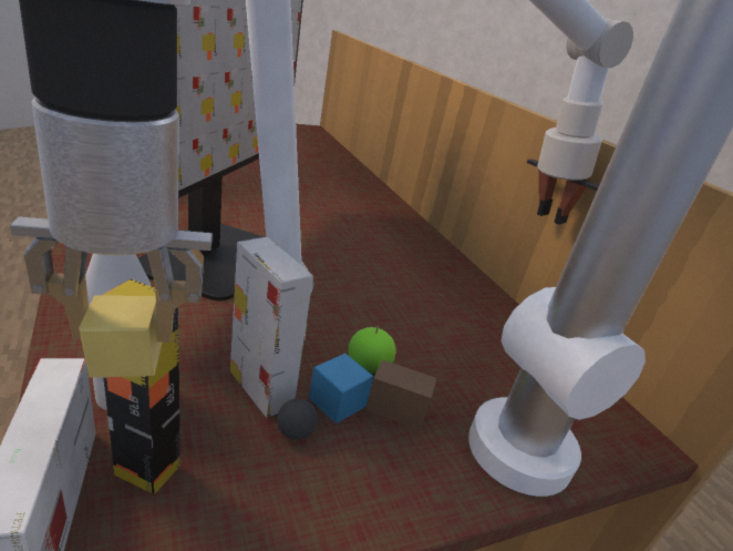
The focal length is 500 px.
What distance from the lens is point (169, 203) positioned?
0.25 metres

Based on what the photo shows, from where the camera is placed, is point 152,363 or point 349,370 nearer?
point 152,363

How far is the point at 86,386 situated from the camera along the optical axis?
1.473 feet

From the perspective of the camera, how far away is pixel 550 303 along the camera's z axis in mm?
485

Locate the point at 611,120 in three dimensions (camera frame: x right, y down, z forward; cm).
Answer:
(118.8, -74.9, 247.8)

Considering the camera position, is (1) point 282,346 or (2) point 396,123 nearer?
(1) point 282,346

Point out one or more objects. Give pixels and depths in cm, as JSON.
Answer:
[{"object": "cube", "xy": [340, 387], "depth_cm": 54.2}, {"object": "block", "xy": [121, 336], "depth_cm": 27.1}, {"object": "box", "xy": [268, 323], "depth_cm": 50.0}]

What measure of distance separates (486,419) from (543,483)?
0.282ft

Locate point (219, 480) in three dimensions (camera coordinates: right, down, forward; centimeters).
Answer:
(-14.0, 19.6, 47.0)

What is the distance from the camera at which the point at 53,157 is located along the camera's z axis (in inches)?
8.43

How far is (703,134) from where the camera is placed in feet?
1.19

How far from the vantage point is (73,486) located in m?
0.41

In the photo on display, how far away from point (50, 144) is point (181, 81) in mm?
444

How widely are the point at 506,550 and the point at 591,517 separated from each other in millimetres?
251

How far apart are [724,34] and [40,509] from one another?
21.78 inches

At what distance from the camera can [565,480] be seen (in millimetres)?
519

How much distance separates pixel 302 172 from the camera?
50.69 inches

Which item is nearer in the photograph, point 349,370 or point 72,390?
point 72,390
